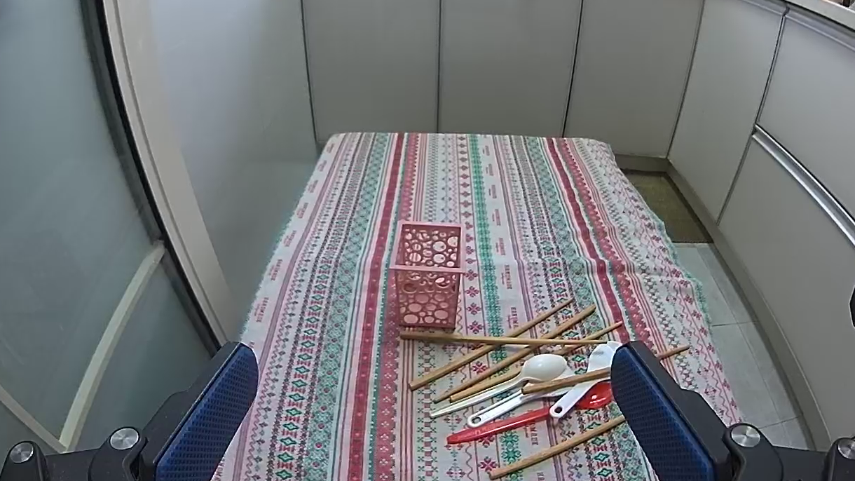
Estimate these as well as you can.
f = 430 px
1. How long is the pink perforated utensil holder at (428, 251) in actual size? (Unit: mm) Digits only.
122
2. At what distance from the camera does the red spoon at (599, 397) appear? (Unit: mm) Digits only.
420
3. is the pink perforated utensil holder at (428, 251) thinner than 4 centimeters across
no
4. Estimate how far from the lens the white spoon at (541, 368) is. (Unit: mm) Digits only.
438
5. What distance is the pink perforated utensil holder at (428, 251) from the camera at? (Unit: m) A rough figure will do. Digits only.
0.51
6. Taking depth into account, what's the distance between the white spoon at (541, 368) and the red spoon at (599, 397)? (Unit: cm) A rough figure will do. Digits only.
7
